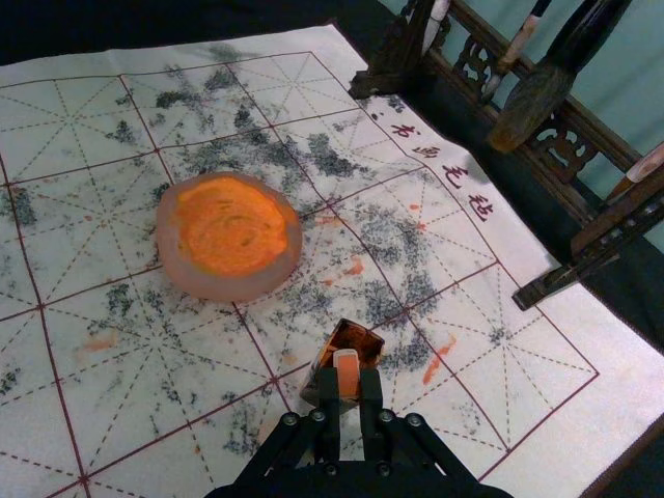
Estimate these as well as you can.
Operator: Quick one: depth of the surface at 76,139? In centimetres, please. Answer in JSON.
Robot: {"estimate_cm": 30.4}
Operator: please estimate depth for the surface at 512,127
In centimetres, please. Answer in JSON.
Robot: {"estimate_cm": 28.6}
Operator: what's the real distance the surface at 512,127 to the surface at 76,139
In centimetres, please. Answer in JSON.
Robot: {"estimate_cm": 31.9}
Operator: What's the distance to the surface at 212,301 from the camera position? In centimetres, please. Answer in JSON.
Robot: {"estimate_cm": 25.3}
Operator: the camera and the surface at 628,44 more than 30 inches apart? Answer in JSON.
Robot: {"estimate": false}
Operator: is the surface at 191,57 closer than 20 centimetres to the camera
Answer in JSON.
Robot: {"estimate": false}
